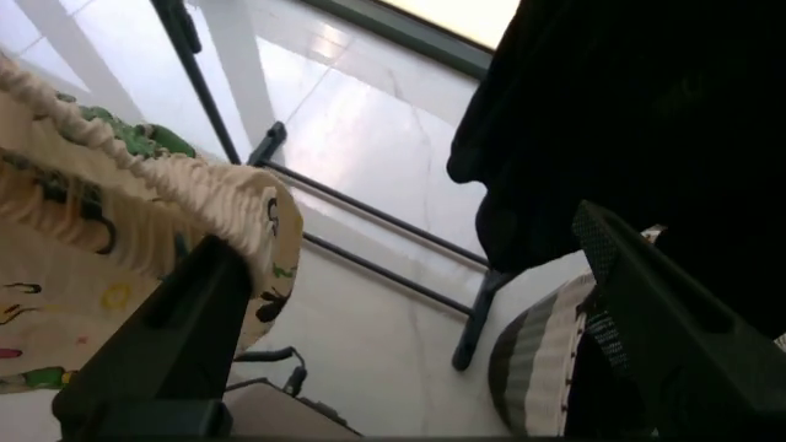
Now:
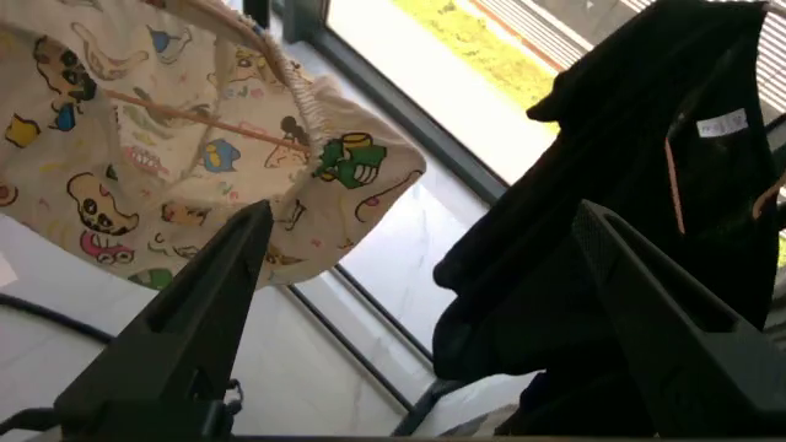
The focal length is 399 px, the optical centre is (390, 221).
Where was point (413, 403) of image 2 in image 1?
[470, 306]
